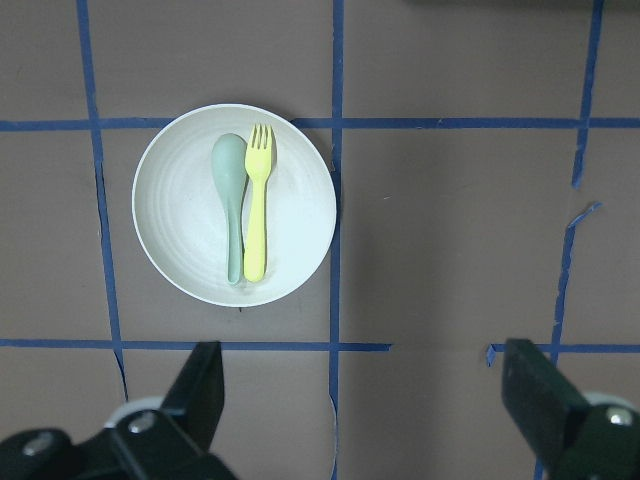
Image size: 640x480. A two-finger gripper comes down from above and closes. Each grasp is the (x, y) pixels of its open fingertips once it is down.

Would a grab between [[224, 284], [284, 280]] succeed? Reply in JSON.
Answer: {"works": false, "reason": "too_narrow"}

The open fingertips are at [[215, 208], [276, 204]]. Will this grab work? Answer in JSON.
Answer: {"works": true}

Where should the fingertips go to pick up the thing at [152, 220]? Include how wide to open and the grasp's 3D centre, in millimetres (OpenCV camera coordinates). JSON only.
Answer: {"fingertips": [[200, 204], [287, 206]], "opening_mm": 88, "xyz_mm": [-85, -33, 471]}

